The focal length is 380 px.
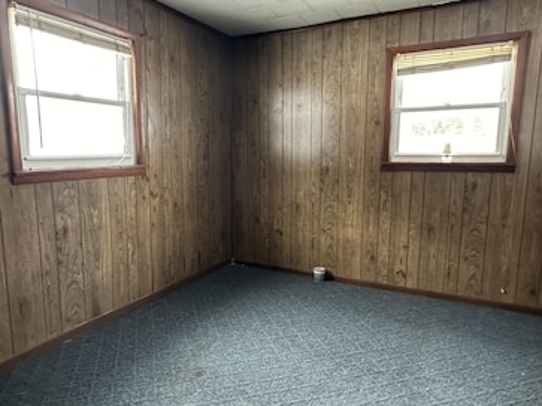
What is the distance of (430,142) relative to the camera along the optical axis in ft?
10.4

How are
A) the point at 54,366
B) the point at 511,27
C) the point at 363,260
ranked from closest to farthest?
the point at 54,366 → the point at 511,27 → the point at 363,260

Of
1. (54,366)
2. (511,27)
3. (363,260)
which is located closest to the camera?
(54,366)

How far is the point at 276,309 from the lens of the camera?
2935 millimetres

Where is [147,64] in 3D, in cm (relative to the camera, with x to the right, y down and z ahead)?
(-97, -106, 292)

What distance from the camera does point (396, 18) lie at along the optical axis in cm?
316

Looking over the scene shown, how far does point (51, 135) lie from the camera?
2304 mm

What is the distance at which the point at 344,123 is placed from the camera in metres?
3.43

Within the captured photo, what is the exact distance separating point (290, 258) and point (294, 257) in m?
0.05

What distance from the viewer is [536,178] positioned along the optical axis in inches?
111

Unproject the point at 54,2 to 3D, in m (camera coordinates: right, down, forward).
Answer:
(-1.29, -1.18, 2.22)

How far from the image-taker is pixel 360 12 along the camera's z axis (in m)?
3.17

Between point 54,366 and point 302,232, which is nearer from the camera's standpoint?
point 54,366

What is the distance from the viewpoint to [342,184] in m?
3.50

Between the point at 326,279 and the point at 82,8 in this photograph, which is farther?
the point at 326,279

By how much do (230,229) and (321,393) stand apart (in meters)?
2.42

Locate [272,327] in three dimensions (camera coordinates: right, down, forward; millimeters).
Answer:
(3, 883, 2623)

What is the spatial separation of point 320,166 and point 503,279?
1756 mm

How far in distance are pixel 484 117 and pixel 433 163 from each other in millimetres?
492

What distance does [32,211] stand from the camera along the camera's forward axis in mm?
2162

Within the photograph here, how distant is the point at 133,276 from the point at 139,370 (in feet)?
3.19

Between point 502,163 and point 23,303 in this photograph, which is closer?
point 23,303

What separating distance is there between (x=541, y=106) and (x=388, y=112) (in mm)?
1047
